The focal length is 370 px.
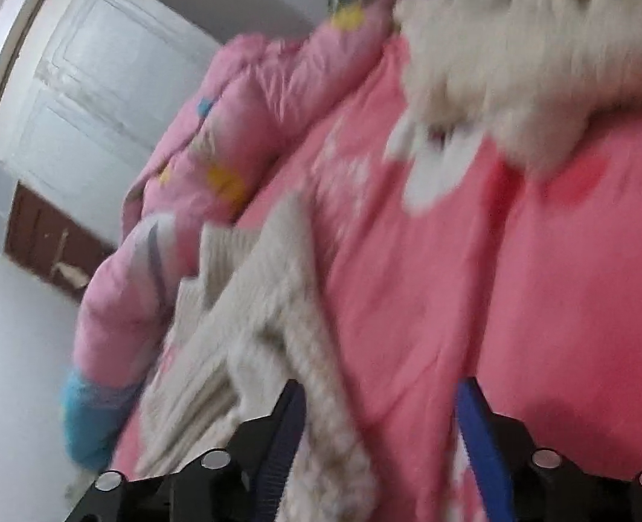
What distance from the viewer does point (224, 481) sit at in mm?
70

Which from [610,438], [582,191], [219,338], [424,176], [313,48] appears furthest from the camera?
[313,48]

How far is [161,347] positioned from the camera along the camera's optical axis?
0.970 meters

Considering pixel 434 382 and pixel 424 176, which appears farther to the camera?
pixel 424 176

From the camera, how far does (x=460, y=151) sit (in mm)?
278

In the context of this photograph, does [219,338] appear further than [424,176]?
Yes

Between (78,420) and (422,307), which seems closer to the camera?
(422,307)

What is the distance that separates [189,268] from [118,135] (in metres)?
1.802

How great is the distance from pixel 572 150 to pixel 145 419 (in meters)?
0.682

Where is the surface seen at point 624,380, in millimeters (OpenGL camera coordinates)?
(101, -39, -90)

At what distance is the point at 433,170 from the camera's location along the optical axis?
0.984ft

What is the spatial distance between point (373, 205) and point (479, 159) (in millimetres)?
118

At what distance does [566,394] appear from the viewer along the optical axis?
0.350ft

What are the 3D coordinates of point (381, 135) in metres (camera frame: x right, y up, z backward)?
(0.069, 0.155, -0.434)

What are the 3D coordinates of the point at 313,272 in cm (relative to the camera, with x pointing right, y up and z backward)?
(-0.7, -1.1, -34.8)

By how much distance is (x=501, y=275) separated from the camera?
6.64 inches

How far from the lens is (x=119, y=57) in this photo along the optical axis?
1.829 metres

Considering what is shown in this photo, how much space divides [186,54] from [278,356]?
7.328ft

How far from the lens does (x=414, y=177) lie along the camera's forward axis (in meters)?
0.320

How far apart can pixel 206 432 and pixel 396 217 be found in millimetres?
275

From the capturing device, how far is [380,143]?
0.423 metres

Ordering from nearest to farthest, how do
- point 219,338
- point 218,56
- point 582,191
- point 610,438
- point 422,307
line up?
point 610,438, point 582,191, point 422,307, point 219,338, point 218,56

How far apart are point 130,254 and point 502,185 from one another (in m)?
0.898
